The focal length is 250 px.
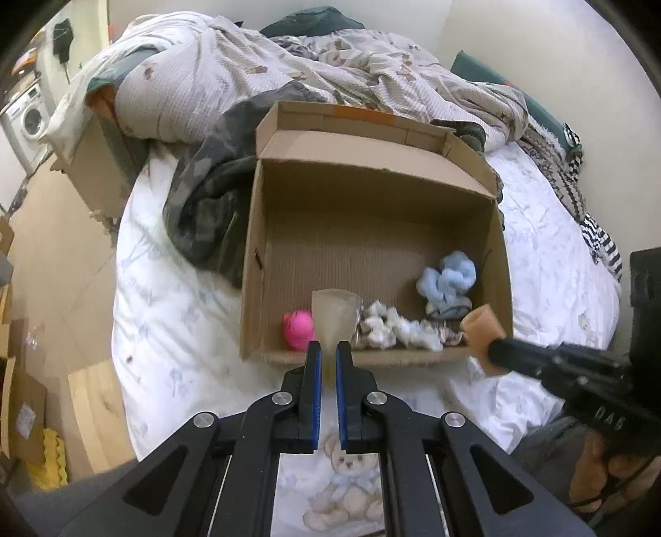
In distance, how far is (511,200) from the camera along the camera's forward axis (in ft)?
1.640

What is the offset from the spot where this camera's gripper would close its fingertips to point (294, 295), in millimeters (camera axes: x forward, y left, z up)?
(168, 39, 17)

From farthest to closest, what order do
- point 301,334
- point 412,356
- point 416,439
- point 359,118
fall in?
point 359,118
point 301,334
point 412,356
point 416,439

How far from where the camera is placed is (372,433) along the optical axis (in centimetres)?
6.7

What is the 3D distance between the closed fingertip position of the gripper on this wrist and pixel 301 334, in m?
0.131

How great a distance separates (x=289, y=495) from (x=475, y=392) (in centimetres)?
25.3

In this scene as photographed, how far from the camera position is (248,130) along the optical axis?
13.16 inches

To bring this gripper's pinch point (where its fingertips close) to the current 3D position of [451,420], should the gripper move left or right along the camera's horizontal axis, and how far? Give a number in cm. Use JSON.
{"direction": "right", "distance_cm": 3.8}

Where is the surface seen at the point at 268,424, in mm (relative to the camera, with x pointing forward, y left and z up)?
(68, 18, -44)

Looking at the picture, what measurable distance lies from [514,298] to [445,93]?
0.733 meters

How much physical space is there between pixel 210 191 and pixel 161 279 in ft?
0.431

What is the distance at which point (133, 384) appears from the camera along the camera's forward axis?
0.215 meters

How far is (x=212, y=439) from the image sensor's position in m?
0.060

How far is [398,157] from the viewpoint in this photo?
28.4 cm

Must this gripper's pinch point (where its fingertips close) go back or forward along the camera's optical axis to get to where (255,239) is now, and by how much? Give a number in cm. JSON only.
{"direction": "forward", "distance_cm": 9.6}

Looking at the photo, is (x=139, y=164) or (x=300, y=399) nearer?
(x=300, y=399)

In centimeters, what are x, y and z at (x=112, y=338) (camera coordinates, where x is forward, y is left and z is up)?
(24.6, 29.1, -7.8)

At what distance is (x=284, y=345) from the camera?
0.280 meters

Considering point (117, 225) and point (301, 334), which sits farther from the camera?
point (117, 225)

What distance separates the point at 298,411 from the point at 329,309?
2.41 inches

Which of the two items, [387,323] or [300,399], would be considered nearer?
[300,399]

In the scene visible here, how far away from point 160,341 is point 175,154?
14.03 inches

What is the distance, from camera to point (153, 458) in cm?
4.7

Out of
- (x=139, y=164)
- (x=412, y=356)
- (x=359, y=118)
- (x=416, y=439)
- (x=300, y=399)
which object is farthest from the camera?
(x=139, y=164)

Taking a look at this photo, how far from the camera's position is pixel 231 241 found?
28.6 cm

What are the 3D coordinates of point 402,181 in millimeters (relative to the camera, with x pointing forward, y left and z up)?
(247, -79, 106)

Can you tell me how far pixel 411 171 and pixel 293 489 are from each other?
1.196 feet
